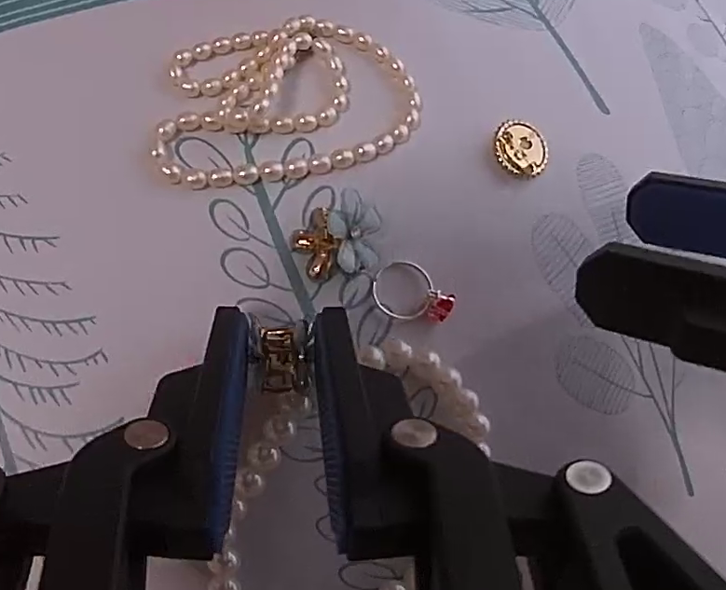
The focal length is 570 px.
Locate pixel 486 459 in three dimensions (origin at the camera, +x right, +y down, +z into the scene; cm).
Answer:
(1.9, 2.5, 8.2)

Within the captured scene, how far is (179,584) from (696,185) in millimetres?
157

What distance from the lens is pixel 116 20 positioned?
0.150 meters

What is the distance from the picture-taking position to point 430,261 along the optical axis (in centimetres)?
16.0

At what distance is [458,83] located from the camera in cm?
17.8

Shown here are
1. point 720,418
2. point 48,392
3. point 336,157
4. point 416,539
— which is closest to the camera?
point 416,539

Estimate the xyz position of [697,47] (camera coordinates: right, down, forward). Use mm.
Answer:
(169, -108, 227)

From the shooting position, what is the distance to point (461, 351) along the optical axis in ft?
0.515

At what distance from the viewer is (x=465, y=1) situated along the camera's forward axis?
7.44 inches

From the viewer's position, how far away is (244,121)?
15.3 centimetres

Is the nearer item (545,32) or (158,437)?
(158,437)

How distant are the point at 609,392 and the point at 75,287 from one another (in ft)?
0.513

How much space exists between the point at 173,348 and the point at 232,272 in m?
0.025

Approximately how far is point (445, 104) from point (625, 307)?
0.096 metres

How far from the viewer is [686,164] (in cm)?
20.1

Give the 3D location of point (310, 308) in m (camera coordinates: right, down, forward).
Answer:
(-0.013, 0.004, 0.148)

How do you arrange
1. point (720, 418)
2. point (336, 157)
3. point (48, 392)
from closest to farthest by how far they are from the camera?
point (48, 392) < point (336, 157) < point (720, 418)

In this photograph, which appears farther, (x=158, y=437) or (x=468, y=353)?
(x=468, y=353)

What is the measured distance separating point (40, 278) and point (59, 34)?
7.8 centimetres

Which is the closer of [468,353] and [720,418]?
[468,353]

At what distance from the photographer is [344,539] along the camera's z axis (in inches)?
3.12

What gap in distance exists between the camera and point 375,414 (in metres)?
0.094

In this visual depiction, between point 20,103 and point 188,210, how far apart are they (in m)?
0.061
